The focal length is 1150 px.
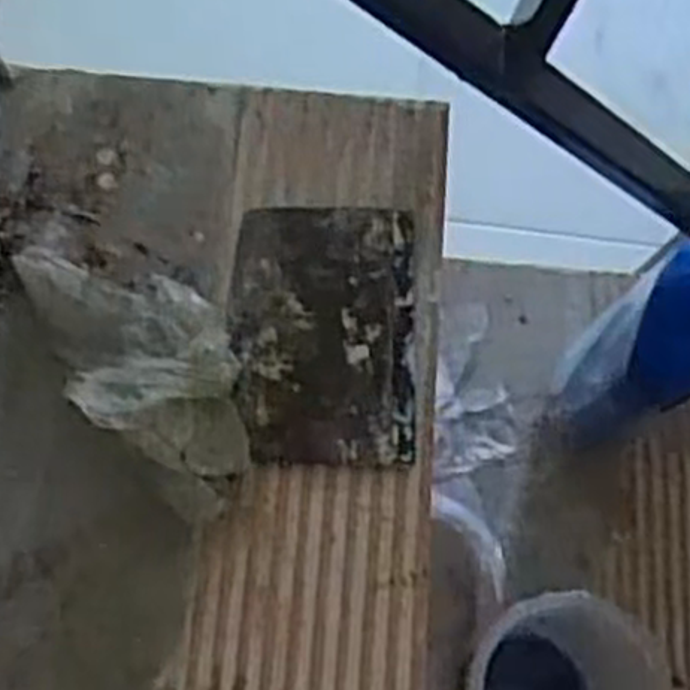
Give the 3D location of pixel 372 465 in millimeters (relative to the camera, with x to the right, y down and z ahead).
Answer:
(11, 51, 499)

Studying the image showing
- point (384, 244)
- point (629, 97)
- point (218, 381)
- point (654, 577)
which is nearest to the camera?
point (218, 381)

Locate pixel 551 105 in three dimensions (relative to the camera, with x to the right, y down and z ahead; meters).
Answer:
(0.103, -0.120, 0.572)

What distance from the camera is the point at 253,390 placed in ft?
1.647

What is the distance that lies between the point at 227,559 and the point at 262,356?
0.088 metres

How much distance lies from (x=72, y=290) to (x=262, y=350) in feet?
0.291

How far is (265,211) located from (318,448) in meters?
0.114

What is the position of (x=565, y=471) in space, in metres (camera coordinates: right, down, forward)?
(0.136, 0.077, 0.737)

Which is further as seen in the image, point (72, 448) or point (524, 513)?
point (524, 513)

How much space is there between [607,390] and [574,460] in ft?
0.435

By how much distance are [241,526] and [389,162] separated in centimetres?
18.2

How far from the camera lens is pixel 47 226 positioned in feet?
1.714

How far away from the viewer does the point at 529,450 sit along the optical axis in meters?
0.725

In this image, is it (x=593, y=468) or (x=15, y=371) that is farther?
(x=593, y=468)

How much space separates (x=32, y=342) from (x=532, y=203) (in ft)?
2.632

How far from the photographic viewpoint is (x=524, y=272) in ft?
2.484

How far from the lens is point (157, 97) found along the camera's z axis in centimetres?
54.2

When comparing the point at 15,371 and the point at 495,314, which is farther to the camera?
the point at 495,314

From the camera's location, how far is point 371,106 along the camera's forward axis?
0.544m

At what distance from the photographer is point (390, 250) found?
1.733 ft

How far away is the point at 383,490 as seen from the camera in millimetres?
499

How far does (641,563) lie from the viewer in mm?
714

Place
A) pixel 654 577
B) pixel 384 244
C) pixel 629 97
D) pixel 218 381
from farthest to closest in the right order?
pixel 629 97
pixel 654 577
pixel 384 244
pixel 218 381
